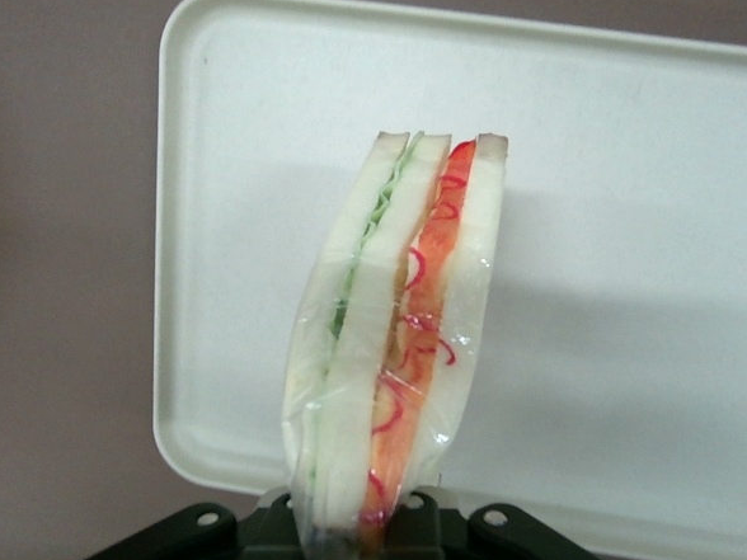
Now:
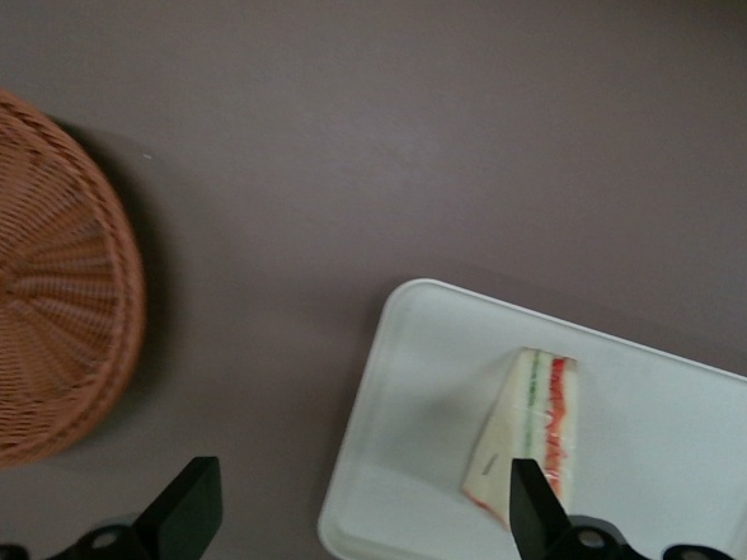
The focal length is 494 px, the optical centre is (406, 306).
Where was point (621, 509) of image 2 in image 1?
[629, 350]
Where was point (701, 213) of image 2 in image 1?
out of view
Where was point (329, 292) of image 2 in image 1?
[87, 58]
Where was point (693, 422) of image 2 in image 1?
[734, 173]
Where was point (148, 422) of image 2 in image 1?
out of view
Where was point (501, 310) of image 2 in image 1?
[358, 29]
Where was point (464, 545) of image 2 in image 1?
hidden
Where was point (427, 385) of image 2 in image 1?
[269, 186]
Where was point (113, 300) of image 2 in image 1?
out of view
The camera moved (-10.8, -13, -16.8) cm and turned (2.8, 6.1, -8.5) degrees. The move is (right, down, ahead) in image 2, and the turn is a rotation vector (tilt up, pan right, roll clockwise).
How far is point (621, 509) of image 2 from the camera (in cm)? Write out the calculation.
In image 1: (629, 350)
Lens distortion: small
Without the rotation = (629, 350) rotated by (-2.8, -6.1, 8.5) degrees = (560, 400)
Shift in y = 400 − 509 = -109 px
Pixels from centre = 400 − 306 = 94 px
Depth = (focal length × move down − pixels from centre × move ahead) ÷ shift = (494 × (-13) − 94 × (-16.8)) ÷ (-109) = (-6422 − (-1579.2)) ÷ (-109) = -4842.8 ÷ (-109) = 44.4 cm
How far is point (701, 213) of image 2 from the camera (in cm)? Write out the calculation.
In image 1: out of view, so can't triangulate
Estimated depth ≈ 39.5 cm
